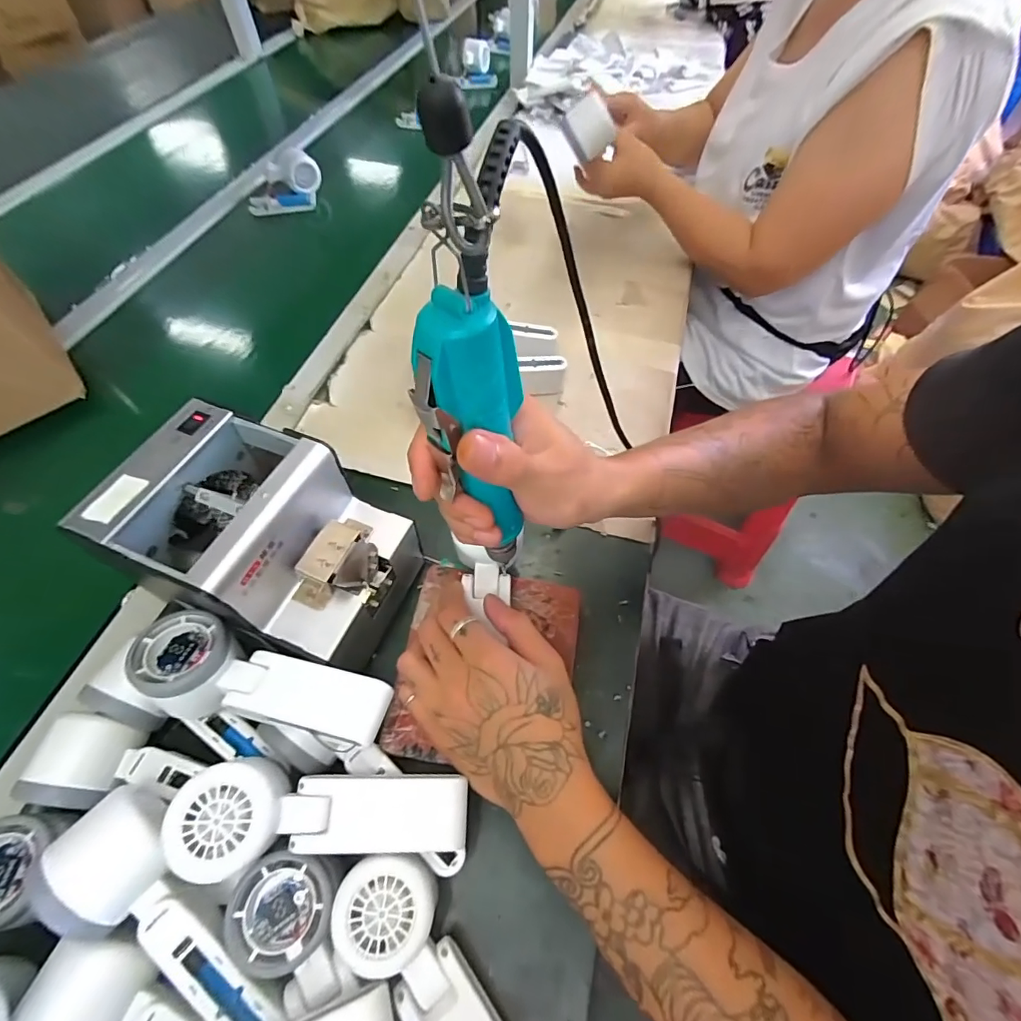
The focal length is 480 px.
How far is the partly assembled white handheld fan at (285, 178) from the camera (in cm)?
80.3
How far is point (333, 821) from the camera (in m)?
0.262
